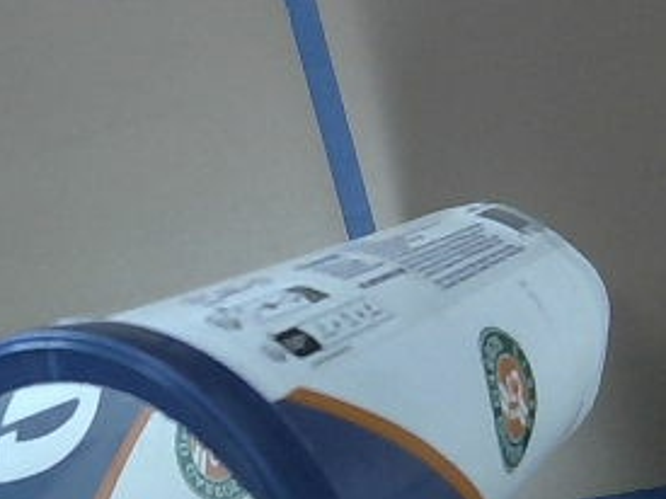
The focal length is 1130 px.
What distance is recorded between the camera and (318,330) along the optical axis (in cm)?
17.9

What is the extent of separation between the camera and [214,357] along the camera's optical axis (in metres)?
0.157

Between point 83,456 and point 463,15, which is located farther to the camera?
point 463,15

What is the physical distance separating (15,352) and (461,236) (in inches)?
4.59

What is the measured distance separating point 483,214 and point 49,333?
13.5cm

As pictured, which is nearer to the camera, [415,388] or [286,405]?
[286,405]

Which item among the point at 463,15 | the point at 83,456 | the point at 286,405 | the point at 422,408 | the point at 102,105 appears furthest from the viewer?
the point at 102,105

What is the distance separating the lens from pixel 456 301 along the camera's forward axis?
0.213 m

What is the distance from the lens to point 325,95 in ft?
1.250

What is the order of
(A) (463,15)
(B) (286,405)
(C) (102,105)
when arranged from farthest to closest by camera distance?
(C) (102,105) > (A) (463,15) > (B) (286,405)

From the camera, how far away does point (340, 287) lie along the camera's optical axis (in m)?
0.198

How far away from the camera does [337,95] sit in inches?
14.98

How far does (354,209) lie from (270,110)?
0.044 meters

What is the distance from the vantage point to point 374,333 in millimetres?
186

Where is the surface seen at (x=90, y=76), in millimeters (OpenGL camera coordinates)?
(-84, 60, -393)

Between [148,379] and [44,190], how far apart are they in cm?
26.8

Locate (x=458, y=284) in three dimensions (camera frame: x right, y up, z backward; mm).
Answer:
(24, -7, -221)

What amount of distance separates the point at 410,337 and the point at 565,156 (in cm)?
19.6

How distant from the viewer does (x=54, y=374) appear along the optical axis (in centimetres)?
16.1

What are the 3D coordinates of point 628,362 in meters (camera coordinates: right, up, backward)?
(0.097, -0.038, -0.382)

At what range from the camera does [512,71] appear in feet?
1.214

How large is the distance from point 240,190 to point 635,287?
5.30 inches
